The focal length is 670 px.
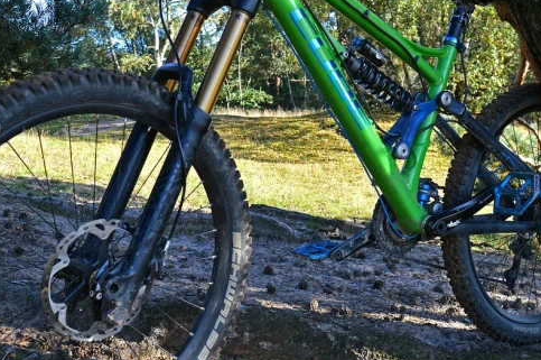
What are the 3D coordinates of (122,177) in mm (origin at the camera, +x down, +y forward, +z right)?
(-8, 2035, -440)

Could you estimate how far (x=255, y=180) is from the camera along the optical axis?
9.70 metres

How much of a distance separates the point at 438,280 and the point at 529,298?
0.55 meters

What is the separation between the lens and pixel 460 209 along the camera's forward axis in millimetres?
2705

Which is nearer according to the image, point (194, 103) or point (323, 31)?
point (194, 103)

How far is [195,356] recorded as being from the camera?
218 cm

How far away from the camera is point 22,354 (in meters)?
2.44

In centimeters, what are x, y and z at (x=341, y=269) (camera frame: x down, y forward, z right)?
(51, 389, 41)

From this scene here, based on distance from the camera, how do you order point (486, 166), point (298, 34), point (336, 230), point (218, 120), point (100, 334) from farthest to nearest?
point (218, 120), point (336, 230), point (486, 166), point (298, 34), point (100, 334)

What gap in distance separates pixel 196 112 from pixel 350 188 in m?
7.90

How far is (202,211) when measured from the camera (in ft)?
14.2

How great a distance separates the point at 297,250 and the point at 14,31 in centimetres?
277

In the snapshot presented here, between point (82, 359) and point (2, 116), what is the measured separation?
105cm

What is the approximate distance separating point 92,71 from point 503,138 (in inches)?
77.9

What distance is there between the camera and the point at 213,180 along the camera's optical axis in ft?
7.21

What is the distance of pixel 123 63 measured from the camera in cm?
3552

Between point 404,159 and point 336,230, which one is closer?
point 404,159

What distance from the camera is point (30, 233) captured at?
388cm

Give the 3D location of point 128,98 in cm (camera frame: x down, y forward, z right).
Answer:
(-23, 194, -41)

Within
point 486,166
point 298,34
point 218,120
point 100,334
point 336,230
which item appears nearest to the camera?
point 100,334

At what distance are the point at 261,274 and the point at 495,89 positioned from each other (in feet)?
39.7

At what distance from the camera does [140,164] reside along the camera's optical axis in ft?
6.77

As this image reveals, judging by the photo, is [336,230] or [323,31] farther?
[336,230]
